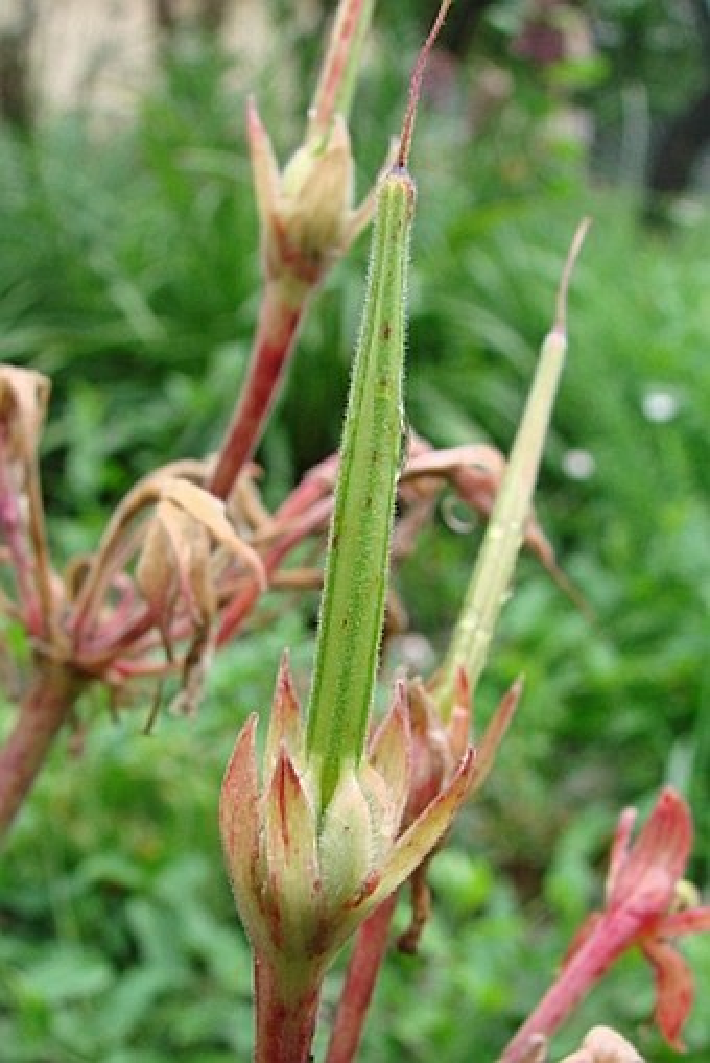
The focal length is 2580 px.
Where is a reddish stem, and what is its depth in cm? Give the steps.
Position in the image: (259, 383)
Edge pixels: (222, 498), (282, 285)
Span in pixels = √((282 − 222)² + (498 − 285)²) = 221 px
True span ≈ 1.4 cm
Depth = focal length × true span ÷ span in pixels = 2580 × 1.4 ÷ 221 = 16.3 cm
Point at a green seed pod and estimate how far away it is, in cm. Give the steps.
Position in the image: (364, 500)
Edge pixels: (326, 800), (401, 168)
Span in pixels = √((401 − 326)² + (800 − 168)²) = 636 px
True span ≈ 2.5 cm
Depth = focal length × true span ÷ span in pixels = 2580 × 2.5 ÷ 636 = 10.1 cm
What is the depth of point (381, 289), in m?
0.099
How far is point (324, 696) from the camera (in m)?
0.100
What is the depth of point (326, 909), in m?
0.103
